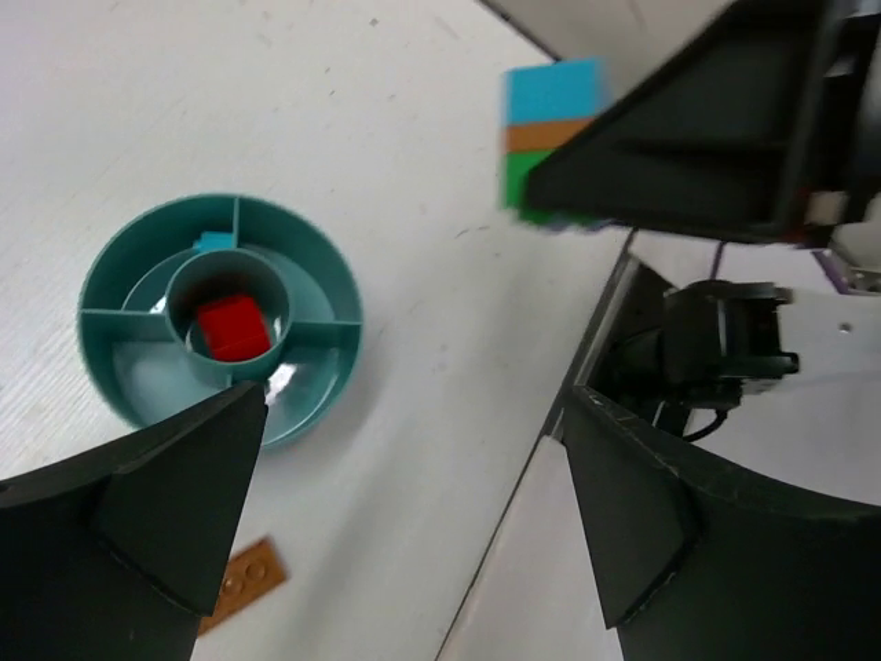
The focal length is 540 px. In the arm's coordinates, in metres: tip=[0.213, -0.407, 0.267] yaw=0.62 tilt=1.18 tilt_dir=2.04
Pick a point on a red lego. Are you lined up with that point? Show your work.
Red lego: pixel (230, 322)
Spot straight below the gripper: (296, 448)
Gap right in the picture ≈ -0.051 m
Gap up in the picture ≈ 0.065 m
Picture right, in the arm's axes = (cos(yaw), sin(yaw)) = (cos(0.62), sin(0.62)) = (0.814, 0.581)
Picture up, in the arm's axes = (-sin(yaw), cos(yaw)) = (-0.581, 0.814)
Move = gap right × picture right + gap up × picture up = -0.051 × (0.814, 0.581) + 0.065 × (-0.581, 0.814) = (-0.079, 0.023) m
Goal = tip + move = (0.213, -0.407) + (-0.079, 0.023) = (0.134, -0.384) m
Distance to move = √((-0.079)² + 0.023²) = 0.082 m
Lined up (within 0.02 m)? 0.082 ≥ 0.02, so no
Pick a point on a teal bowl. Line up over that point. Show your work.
Teal bowl: pixel (139, 340)
Spot straight below the gripper: (296, 448)
Gap right in the picture ≈ -0.104 m
Gap up in the picture ≈ 0.061 m
Picture right, in the arm's axes = (cos(yaw), sin(yaw)) = (cos(0.62), sin(0.62)) = (0.814, 0.581)
Picture up, in the arm's axes = (-sin(yaw), cos(yaw)) = (-0.581, 0.814)
Move = gap right × picture right + gap up × picture up = -0.104 × (0.814, 0.581) + 0.061 × (-0.581, 0.814) = (-0.120, -0.011) m
Goal = tip + move = (0.213, -0.407) + (-0.120, -0.011) = (0.093, -0.418) m
Distance to move = √((-0.120)² + (-0.011)²) = 0.121 m
Already lined up (within 0.02 m)? 0.121 ≥ 0.02, so no
